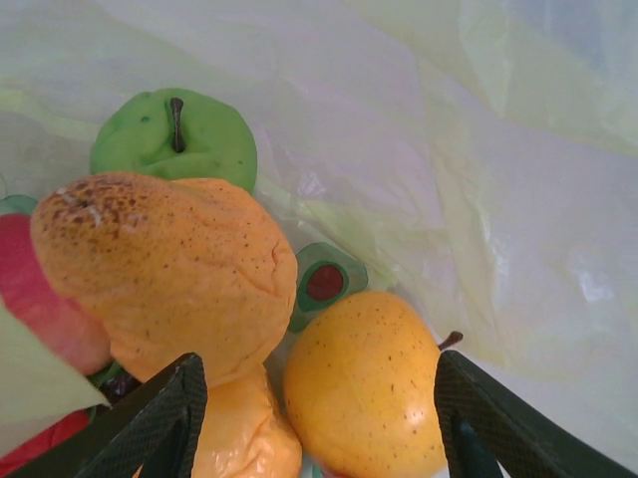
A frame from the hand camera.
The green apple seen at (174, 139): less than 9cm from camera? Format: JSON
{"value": false}
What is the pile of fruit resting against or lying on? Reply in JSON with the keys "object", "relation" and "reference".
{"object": "pile of fruit", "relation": "on", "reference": "pale translucent plastic"}
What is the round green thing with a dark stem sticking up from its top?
A toy green apple
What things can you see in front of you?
I can see a green apple, several speckled orange fruits, some red fruits, a green piece with a dark red center, a pale plastic sheet or bag, and two black gripper fingers.
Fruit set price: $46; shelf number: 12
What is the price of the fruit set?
$46
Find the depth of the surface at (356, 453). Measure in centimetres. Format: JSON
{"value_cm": 14.1}
